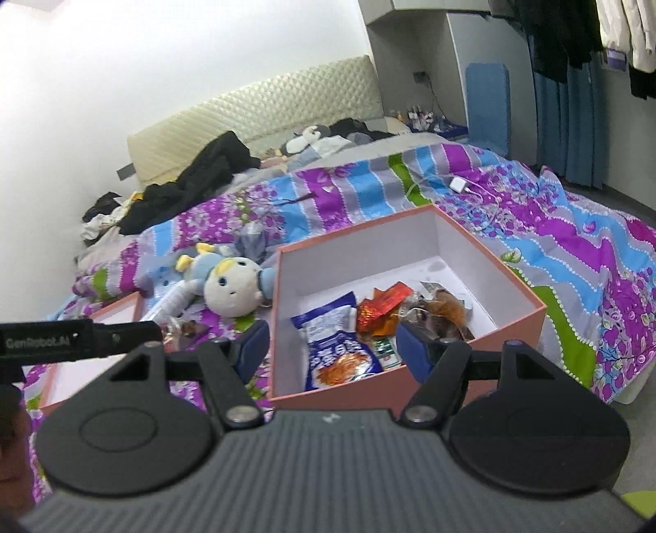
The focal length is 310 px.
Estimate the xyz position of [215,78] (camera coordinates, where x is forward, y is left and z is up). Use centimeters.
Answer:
(175.6, 82.4, 121.6)

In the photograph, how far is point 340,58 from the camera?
6.108ft

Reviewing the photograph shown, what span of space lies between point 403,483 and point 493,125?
1943mm

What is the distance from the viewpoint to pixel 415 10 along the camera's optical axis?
135.8cm

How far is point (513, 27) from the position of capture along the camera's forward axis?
1.437m

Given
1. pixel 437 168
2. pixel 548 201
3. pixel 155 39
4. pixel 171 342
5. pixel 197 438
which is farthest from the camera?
pixel 155 39

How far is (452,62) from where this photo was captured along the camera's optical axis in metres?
1.592

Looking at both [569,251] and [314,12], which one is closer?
[569,251]

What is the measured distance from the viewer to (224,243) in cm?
77.7

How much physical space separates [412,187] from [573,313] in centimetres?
60.1

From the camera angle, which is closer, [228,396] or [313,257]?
[228,396]

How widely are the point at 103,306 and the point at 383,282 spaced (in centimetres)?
84.1

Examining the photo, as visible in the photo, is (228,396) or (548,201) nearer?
(228,396)

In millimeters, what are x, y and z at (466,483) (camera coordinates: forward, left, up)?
(36, -22, -38)

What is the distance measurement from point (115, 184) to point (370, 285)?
7.549 ft

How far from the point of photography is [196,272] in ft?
2.047

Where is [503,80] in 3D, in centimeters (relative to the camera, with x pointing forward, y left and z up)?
(128.6, -93.7, 95.0)

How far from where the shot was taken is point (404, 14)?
1.445 metres

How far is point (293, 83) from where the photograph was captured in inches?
71.78

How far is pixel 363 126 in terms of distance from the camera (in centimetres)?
167.5

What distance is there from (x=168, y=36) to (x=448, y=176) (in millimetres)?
2126

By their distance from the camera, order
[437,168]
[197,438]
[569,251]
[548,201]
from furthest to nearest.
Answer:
[437,168] → [548,201] → [569,251] → [197,438]

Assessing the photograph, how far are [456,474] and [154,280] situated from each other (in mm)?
879
